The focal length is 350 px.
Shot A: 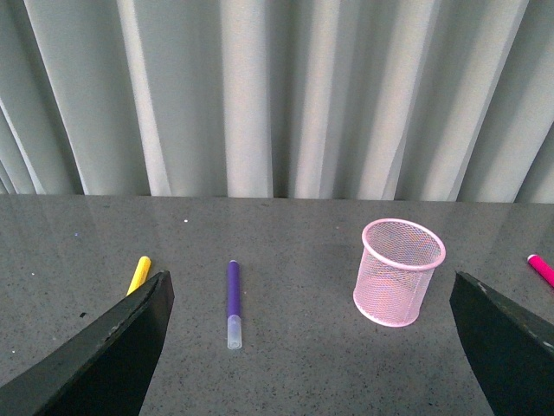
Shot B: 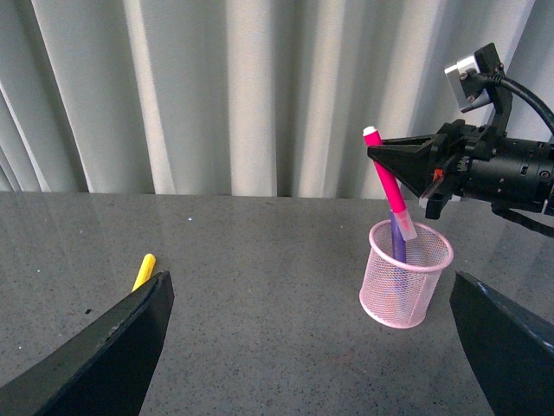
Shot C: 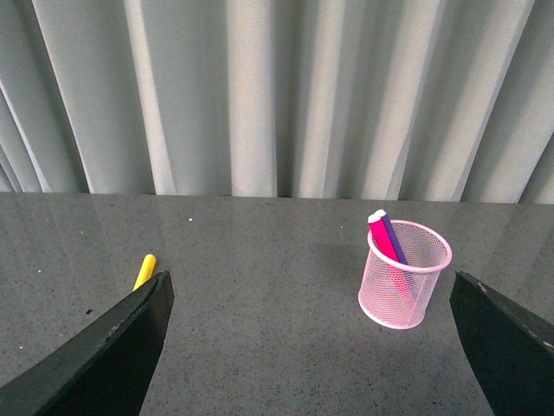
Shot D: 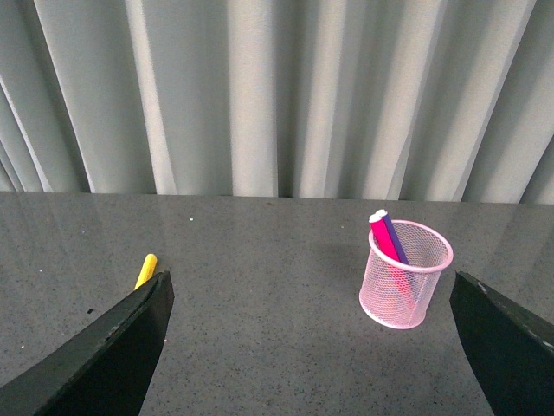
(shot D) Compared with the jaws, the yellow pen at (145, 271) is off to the left.
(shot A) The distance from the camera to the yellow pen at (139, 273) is 18 inches.
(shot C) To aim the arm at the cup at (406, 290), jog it 5 inches right and 7 inches down.
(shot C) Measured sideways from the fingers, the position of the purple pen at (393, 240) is 5 inches right.
